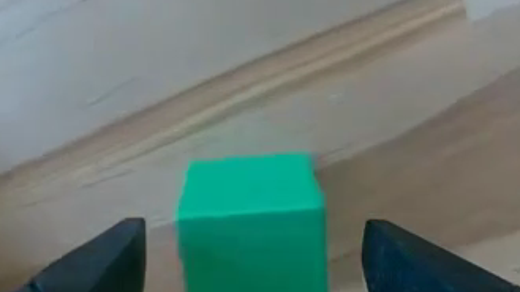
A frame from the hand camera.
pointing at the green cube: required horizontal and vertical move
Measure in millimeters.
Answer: left: 3 mm, up: 12 mm
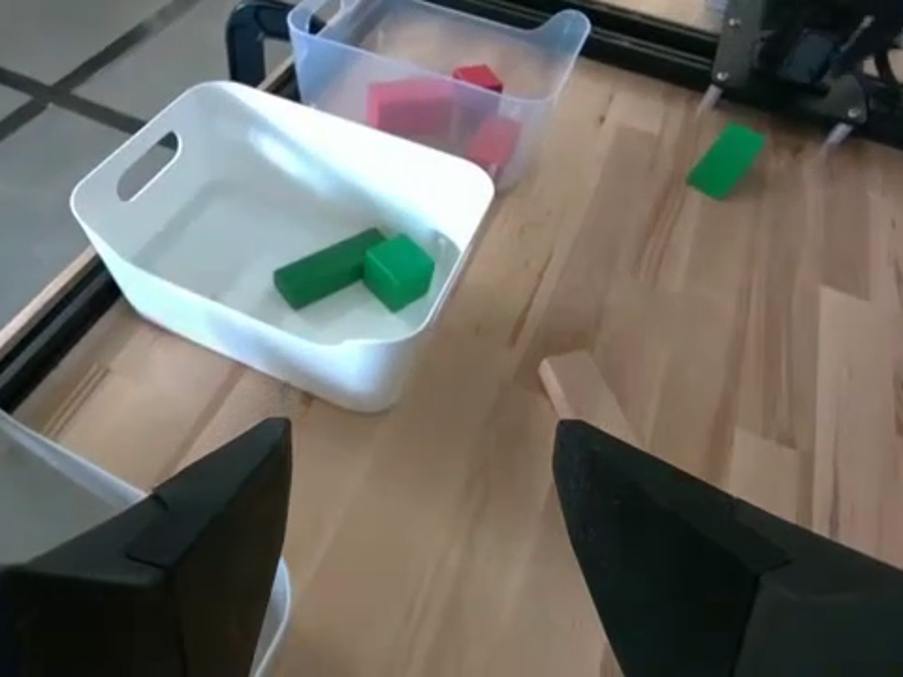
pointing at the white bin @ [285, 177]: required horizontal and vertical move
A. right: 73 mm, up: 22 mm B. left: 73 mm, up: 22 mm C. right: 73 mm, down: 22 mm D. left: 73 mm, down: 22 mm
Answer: B.
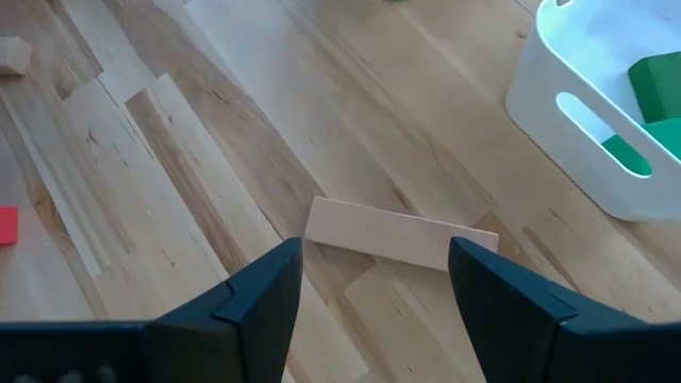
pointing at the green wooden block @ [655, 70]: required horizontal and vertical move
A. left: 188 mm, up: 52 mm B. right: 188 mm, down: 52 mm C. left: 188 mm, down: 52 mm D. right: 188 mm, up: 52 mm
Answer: D.
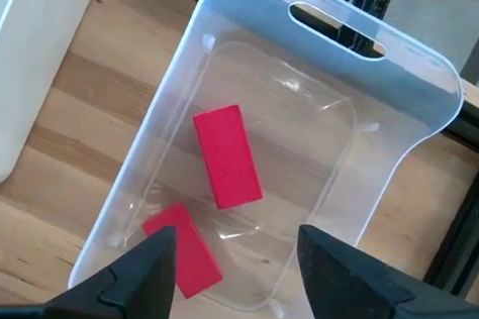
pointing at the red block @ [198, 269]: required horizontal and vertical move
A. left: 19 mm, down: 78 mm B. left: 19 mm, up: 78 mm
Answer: A.
